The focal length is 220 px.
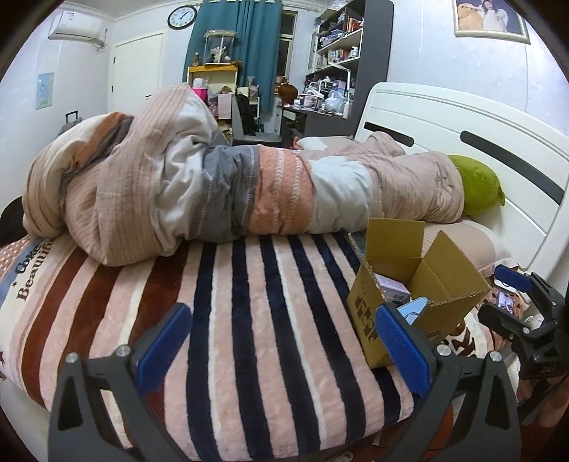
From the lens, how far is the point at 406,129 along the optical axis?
95.5 centimetres

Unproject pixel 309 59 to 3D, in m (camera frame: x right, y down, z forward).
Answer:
(0.338, -2.402, 2.140)

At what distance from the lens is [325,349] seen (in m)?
0.320

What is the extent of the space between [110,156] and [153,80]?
3.069 m

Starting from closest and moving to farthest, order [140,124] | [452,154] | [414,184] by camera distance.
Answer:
[140,124], [414,184], [452,154]

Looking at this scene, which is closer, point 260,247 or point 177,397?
point 177,397

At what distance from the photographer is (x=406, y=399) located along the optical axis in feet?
0.790

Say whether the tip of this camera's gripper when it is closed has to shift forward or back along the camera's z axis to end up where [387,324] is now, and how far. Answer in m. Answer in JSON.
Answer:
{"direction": "back", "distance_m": 0.035}

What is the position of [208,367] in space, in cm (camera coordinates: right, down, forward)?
(-11.2, 18.8, 27.0)

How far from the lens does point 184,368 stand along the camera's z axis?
258 mm

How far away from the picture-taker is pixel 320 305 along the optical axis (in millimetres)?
397

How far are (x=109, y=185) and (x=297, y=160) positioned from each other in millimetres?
412

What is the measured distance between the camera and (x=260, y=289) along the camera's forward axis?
416 mm

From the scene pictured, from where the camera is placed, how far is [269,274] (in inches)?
17.74

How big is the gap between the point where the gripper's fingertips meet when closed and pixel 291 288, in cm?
30.2

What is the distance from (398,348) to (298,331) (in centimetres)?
28.6

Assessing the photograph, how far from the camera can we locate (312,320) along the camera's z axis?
367 millimetres

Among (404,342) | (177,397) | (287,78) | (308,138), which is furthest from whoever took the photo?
(287,78)

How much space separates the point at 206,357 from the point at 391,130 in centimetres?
138.8

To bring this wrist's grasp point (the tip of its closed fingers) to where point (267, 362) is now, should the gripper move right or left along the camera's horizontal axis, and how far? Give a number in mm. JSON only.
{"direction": "left", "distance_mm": 24}

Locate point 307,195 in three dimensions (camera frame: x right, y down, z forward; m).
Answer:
(0.052, -0.100, 0.480)

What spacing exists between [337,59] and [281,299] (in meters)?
2.190

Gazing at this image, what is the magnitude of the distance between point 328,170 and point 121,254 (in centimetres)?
49.1

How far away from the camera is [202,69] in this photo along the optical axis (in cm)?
194.0

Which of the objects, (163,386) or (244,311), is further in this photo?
(244,311)

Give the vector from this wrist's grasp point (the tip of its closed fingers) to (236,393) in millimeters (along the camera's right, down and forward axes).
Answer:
(-66, 179, 114)

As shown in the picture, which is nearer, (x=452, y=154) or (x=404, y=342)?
(x=404, y=342)
